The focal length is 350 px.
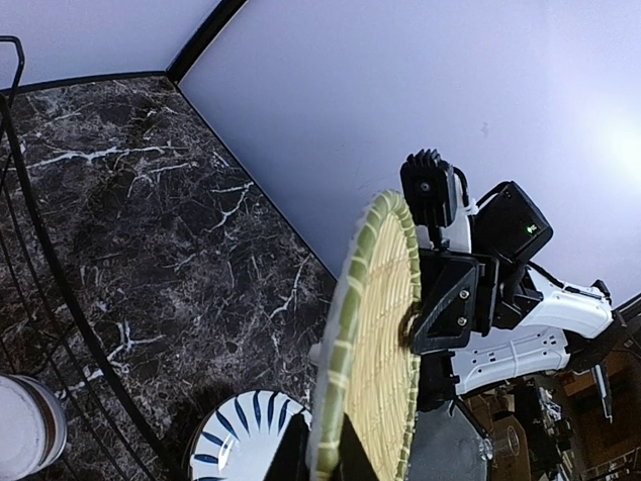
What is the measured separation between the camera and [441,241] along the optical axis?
26.0cm

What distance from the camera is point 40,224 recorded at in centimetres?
29.1

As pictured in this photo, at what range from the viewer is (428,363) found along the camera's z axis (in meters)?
0.511

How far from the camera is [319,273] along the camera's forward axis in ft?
2.135

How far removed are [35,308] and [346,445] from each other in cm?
33.1

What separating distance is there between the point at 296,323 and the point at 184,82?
576 millimetres

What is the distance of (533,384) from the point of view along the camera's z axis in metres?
3.093

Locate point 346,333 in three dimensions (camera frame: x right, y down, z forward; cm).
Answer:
(0.6, 2.0, 7.3)

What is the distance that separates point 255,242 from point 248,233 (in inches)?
0.69

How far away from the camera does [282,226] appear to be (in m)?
0.635

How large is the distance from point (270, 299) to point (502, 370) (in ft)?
1.249

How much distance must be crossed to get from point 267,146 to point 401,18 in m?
0.363

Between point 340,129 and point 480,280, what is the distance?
0.454m

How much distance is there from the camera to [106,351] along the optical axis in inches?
11.37

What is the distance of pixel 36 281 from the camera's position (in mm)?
262

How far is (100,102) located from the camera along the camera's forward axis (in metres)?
0.437

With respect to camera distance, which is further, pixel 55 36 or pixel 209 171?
pixel 209 171

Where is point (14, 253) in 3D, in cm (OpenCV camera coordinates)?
(-30.7, 1.2, 25.3)

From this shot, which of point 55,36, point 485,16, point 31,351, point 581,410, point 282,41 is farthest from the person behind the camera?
point 581,410

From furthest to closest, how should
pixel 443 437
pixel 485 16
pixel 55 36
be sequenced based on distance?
pixel 443 437 > pixel 485 16 > pixel 55 36

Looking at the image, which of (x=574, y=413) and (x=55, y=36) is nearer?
(x=55, y=36)

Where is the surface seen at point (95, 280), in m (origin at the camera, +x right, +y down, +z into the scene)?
(-0.242, 0.043, 0.318)
